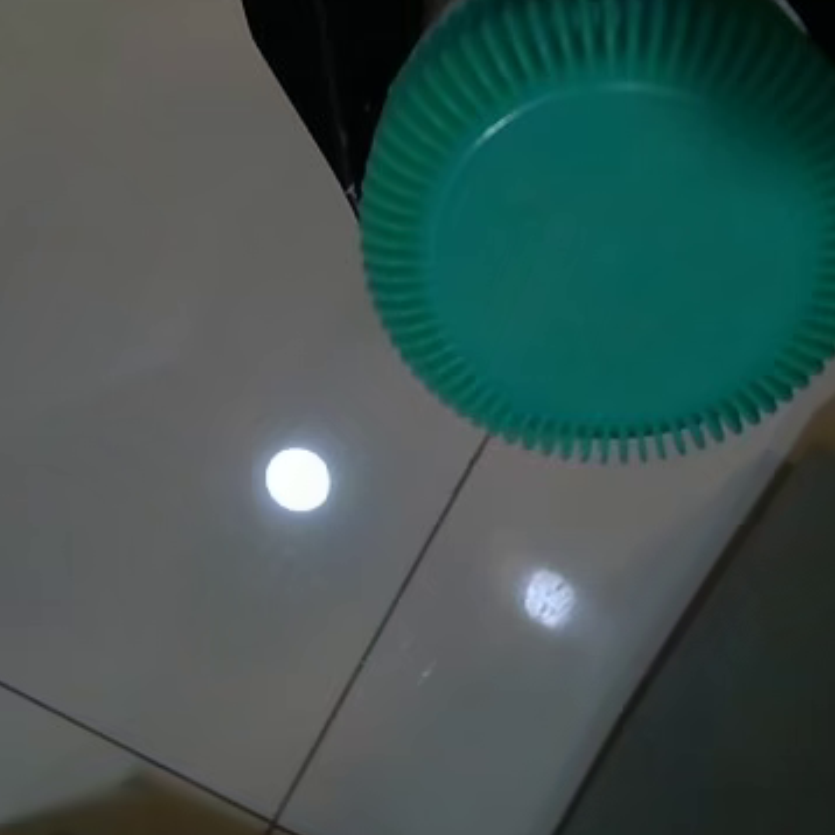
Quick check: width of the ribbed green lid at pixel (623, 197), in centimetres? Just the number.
3.6
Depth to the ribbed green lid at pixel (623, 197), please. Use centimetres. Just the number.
6.2
